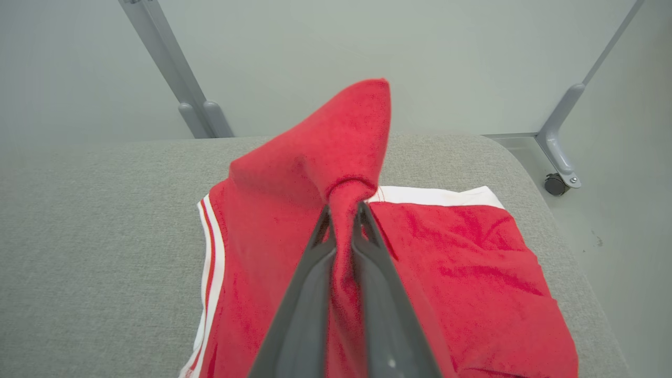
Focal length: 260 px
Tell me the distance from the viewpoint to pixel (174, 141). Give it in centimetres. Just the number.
39.5

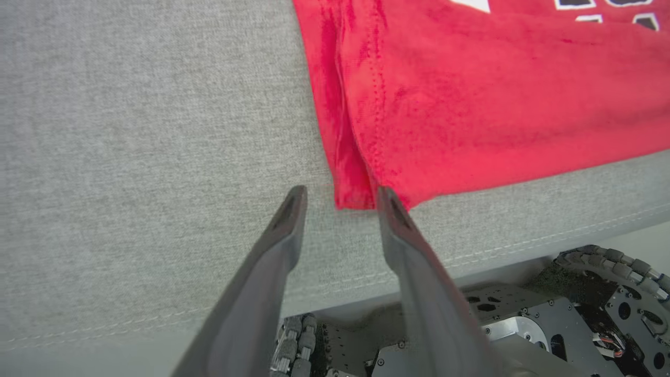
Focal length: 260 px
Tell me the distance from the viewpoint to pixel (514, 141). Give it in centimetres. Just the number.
13.7

